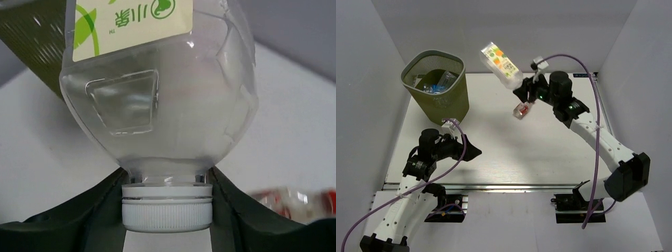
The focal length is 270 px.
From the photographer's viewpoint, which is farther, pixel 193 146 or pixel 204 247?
pixel 204 247

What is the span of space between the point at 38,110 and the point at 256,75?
48.9 centimetres

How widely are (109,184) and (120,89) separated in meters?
0.042

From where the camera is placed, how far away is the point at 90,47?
4.83 inches

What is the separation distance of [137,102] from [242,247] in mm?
75

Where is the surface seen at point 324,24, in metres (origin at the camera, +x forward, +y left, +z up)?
(0.470, -0.281, 0.182)

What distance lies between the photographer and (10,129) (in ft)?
1.984

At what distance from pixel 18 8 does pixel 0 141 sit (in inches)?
15.28

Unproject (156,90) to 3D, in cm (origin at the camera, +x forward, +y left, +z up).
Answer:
(11.4, 0.5, 1.5)

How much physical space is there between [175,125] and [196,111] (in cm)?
1.1

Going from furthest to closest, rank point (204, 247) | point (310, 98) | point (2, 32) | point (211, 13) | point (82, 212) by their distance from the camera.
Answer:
point (310, 98), point (204, 247), point (2, 32), point (211, 13), point (82, 212)

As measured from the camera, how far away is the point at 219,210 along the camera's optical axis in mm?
104

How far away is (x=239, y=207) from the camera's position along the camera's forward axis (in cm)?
8.6

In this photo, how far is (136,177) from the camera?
11.9cm

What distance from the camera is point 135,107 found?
119 millimetres

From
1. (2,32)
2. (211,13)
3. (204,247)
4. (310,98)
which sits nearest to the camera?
(211,13)

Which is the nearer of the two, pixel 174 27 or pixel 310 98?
pixel 174 27

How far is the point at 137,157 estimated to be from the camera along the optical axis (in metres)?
0.119

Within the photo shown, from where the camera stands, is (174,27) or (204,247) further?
(204,247)

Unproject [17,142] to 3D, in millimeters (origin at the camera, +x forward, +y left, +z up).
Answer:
(581, 323, -36)

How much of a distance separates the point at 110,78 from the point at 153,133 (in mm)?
32

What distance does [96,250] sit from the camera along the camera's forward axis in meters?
0.086

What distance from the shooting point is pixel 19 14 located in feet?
1.012
